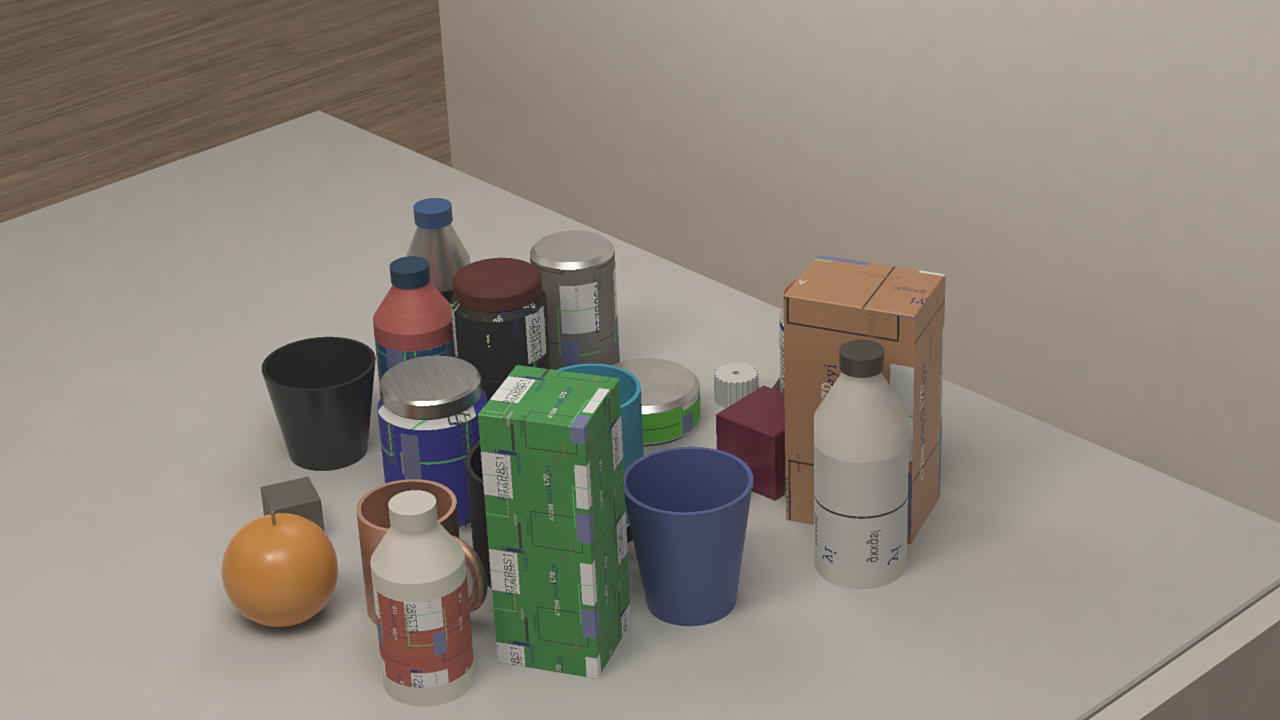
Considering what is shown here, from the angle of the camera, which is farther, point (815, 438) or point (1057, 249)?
point (1057, 249)

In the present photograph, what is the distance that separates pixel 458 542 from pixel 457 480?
12.9cm

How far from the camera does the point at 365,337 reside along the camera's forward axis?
80.12 inches

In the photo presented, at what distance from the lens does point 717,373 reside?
6.257ft

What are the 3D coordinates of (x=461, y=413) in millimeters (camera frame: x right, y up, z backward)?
(-126, -38, -1723)

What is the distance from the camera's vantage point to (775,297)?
2323 mm

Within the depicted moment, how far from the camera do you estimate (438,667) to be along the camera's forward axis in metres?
1.56

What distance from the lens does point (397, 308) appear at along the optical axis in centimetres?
182.6

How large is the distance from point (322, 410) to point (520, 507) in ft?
1.02

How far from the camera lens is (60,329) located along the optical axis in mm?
2069

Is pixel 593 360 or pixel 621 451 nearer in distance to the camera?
pixel 621 451

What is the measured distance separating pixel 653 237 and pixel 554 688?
2.988 ft

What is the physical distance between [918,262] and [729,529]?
24.33 inches

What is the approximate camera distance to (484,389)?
5.934 feet

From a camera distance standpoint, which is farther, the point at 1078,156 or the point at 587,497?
the point at 1078,156

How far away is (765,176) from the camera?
2.27 metres

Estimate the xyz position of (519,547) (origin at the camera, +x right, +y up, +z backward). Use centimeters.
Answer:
(-7.7, -12.0, -156.3)
